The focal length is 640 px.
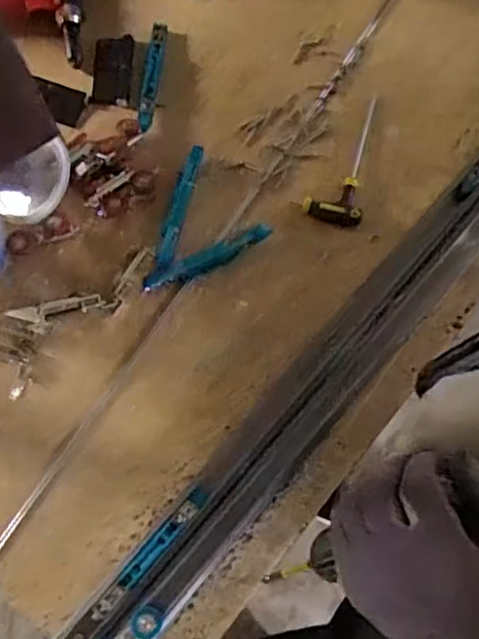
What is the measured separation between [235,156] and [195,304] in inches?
8.44

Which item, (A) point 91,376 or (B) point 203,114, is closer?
(A) point 91,376

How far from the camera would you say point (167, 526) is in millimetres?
648

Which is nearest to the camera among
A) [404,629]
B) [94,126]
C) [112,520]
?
[404,629]

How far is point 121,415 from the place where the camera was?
710 millimetres

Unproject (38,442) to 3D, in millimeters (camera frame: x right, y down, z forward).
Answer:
(-220, 135, 700)

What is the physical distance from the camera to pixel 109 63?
2.836 ft

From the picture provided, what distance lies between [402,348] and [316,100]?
1.146 ft

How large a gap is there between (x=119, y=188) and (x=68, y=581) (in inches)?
17.82

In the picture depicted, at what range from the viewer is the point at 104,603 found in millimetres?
625

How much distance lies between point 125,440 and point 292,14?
0.625m

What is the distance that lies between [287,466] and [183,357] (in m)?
0.171

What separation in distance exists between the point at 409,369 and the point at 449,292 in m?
0.111

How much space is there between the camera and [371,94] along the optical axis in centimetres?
85.6

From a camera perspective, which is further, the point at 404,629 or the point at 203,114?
the point at 203,114

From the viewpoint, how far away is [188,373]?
0.736m

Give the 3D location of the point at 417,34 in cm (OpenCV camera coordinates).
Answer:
(24.1, -38.3, 88.0)

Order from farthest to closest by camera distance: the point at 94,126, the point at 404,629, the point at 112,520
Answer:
1. the point at 94,126
2. the point at 112,520
3. the point at 404,629

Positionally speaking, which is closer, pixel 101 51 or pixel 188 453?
pixel 188 453

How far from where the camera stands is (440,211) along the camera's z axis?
786mm

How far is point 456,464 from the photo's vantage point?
1.189 ft

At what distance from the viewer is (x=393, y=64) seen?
0.867m

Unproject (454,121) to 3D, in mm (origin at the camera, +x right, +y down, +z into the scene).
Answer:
(284, -261, 856)
